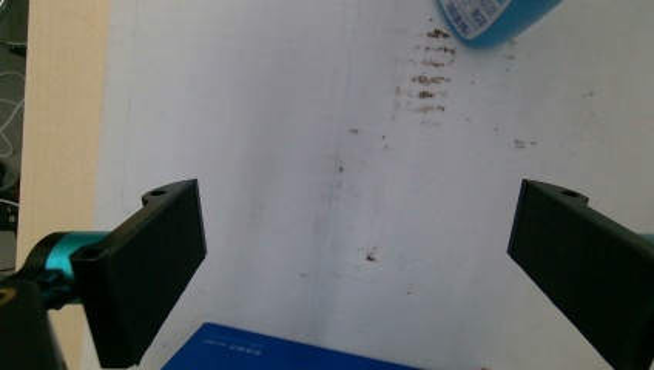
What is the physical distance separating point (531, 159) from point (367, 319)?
0.593ft

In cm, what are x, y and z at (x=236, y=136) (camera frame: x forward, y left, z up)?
(27.2, 7.3, 3.9)

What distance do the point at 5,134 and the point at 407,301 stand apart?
1319 millimetres

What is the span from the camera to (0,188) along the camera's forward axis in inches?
40.48

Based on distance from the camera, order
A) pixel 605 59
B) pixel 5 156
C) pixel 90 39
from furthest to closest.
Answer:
pixel 5 156 → pixel 90 39 → pixel 605 59

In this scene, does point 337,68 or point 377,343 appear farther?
point 377,343

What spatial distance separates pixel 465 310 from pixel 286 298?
147mm

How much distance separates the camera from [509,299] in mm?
266

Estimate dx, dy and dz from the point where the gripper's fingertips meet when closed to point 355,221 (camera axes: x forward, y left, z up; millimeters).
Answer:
(157, -13, -22)

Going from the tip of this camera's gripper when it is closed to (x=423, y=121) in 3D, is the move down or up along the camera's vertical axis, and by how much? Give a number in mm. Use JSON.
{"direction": "up", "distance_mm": 56}

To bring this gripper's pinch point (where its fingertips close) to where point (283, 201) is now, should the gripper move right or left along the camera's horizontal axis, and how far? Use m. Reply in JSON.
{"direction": "left", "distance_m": 0.046}

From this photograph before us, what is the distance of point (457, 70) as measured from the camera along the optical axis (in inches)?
9.85

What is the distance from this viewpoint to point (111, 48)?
0.898 feet

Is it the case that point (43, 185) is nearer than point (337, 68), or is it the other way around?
point (337, 68)

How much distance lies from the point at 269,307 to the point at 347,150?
0.149 metres

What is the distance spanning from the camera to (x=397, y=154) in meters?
0.261

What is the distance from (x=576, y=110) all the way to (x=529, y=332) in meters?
0.177

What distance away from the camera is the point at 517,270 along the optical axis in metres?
0.263

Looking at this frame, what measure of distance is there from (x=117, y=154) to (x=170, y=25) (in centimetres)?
11.6

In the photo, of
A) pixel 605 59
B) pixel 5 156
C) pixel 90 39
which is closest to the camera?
pixel 605 59

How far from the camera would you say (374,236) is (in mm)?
270

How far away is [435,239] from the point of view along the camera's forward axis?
0.266 m

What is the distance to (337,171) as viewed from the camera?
26.7 centimetres

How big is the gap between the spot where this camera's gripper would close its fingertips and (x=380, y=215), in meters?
0.158

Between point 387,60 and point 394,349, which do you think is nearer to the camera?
point 387,60

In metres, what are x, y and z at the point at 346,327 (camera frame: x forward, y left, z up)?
(0.281, -0.016, -0.120)

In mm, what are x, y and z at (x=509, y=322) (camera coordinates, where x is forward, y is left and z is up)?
(268, -147, -111)
